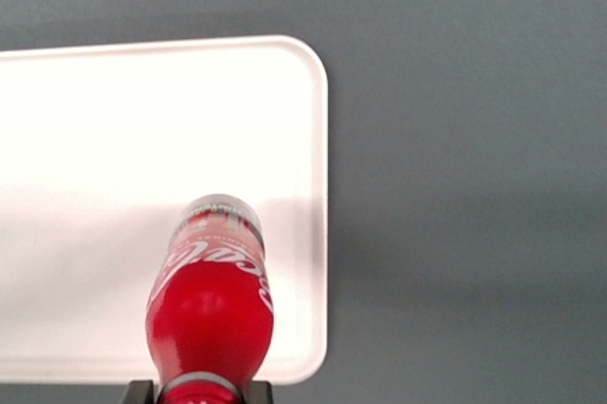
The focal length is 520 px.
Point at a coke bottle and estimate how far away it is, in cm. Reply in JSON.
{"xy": [209, 304], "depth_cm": 18.3}
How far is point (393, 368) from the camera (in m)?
0.43
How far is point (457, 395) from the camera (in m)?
0.43
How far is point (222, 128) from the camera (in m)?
0.38
